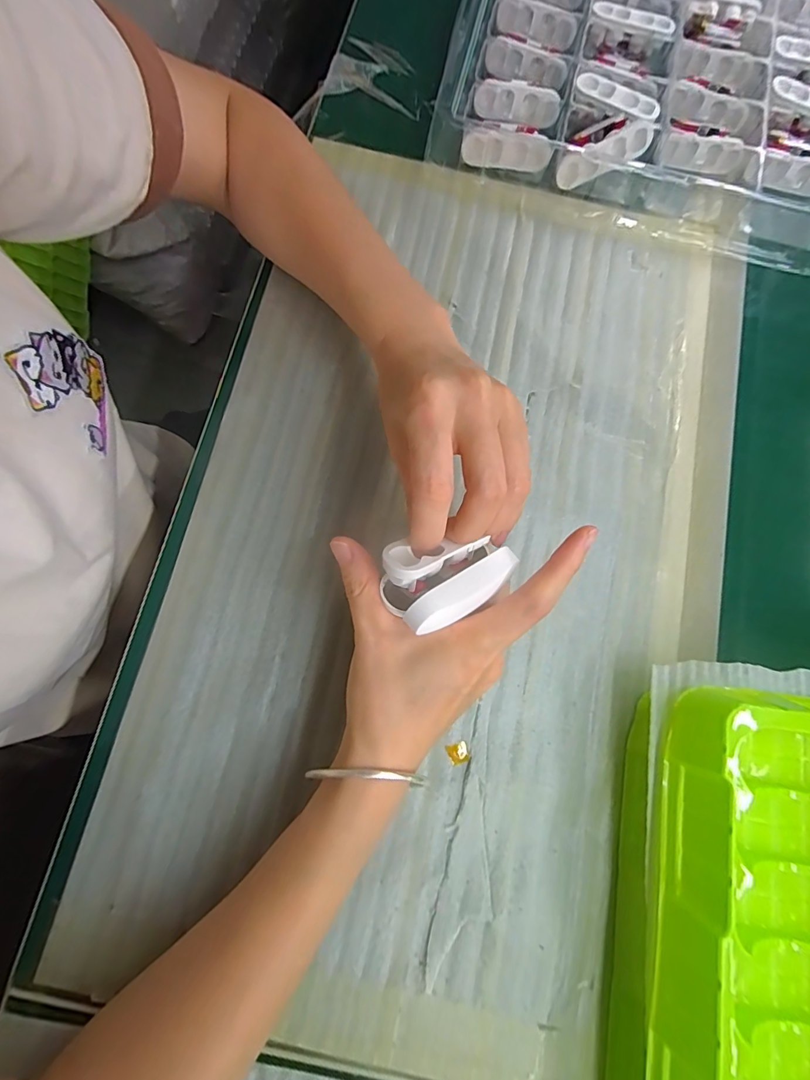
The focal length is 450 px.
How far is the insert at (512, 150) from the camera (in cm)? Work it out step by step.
Edge pixels: (461, 144), (551, 155)
Physical size ≈ 6.6 cm
Size in pixels = √((551 - 461)² + (155 - 144)²) = 91 px
Distance from the camera = focal length · physical size / size in pixels = 450 · 6.6 / 91 = 32.6 cm
